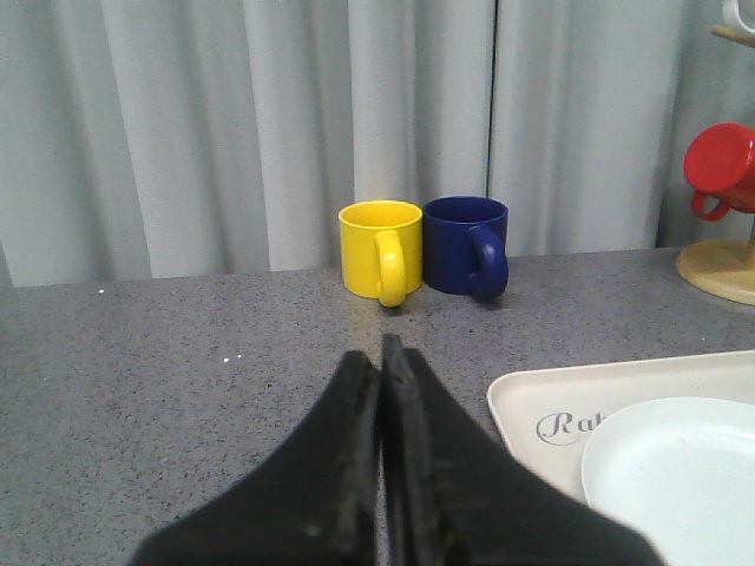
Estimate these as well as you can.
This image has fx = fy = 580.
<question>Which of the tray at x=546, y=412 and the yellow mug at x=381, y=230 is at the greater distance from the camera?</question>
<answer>the yellow mug</answer>
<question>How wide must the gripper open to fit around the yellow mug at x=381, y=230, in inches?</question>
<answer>3.3 in</answer>
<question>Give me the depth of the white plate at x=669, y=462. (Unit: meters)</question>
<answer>0.374 m</answer>
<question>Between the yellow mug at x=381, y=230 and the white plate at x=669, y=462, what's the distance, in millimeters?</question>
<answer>311 mm</answer>
